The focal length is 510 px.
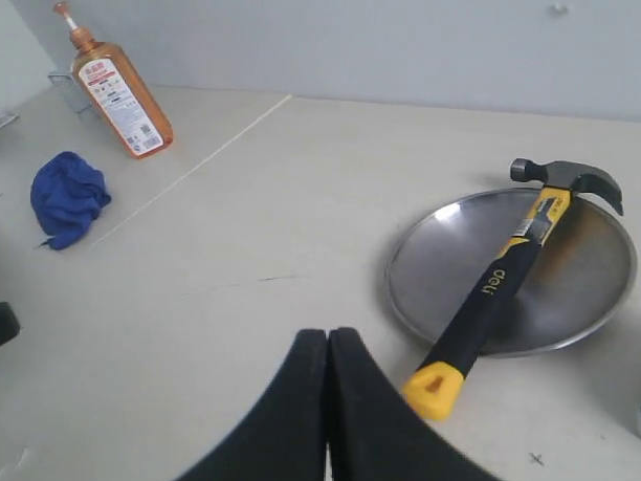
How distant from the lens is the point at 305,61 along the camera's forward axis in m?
0.885

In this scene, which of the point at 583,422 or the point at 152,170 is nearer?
the point at 583,422

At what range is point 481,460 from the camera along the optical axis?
34.9 centimetres

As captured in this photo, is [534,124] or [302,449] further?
[534,124]

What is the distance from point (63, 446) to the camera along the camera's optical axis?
19.73 inches

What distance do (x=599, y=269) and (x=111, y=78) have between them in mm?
838

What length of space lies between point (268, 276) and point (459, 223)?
216 millimetres

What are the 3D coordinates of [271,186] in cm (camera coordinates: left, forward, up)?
(7.0, 74.0, 7.8)

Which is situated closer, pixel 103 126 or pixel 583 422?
pixel 583 422

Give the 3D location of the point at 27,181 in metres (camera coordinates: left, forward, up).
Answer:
(0.657, 1.167, 0.132)

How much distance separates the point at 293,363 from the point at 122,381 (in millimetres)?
498

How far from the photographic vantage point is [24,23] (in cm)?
182.4

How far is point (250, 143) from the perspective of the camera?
879 mm

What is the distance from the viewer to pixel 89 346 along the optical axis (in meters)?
0.607

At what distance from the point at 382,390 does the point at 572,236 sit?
425mm

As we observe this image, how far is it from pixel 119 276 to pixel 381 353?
16.37 inches

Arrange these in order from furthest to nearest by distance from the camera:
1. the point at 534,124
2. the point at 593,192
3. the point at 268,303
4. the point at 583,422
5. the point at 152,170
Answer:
the point at 152,170 → the point at 534,124 → the point at 268,303 → the point at 593,192 → the point at 583,422

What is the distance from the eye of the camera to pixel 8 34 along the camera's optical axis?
1.788m

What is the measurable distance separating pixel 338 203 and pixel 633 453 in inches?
15.88

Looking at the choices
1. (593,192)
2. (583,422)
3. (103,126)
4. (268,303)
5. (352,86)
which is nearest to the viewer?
(583,422)

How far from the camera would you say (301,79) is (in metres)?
0.929

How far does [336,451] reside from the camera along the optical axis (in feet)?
0.319

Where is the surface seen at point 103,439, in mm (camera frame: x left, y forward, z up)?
(201, 489, -184)
